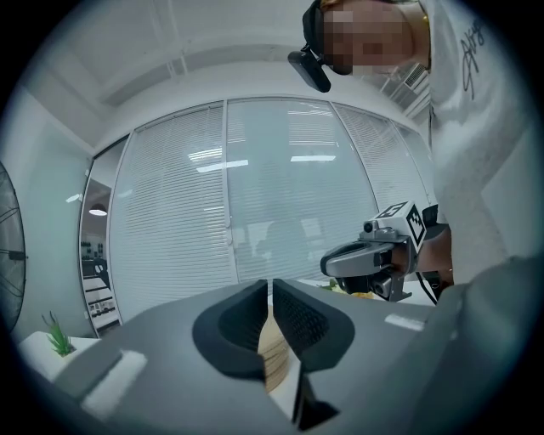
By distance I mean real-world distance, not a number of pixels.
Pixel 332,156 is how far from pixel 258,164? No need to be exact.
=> I get 58 cm.
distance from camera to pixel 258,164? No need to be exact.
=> It's 82 cm away.
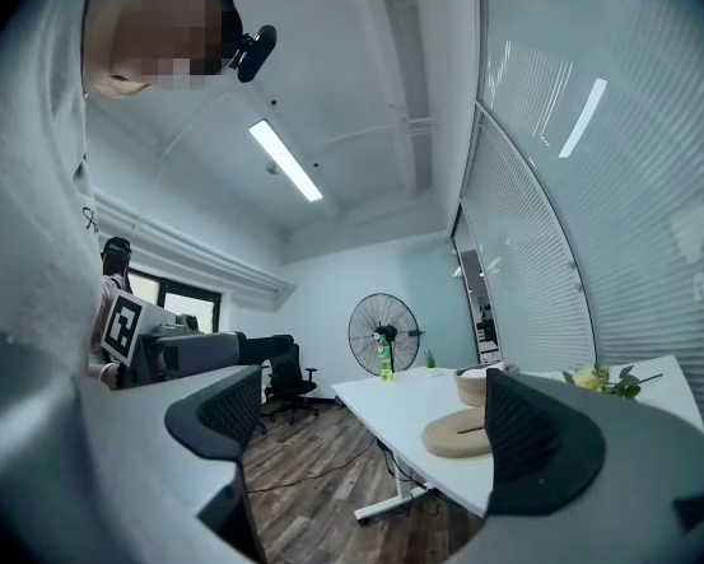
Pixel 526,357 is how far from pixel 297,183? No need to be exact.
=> I get 278 cm.
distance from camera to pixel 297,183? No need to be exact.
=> It's 215 cm away.
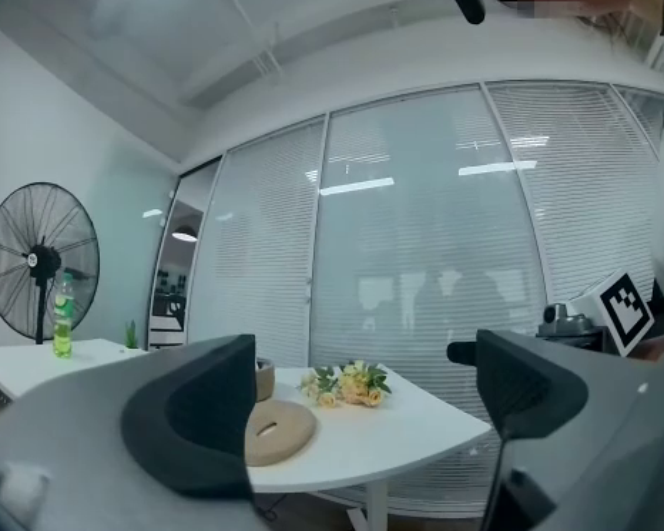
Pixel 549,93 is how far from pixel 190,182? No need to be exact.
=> I get 351 cm.
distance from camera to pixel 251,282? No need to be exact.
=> It's 134 cm away.
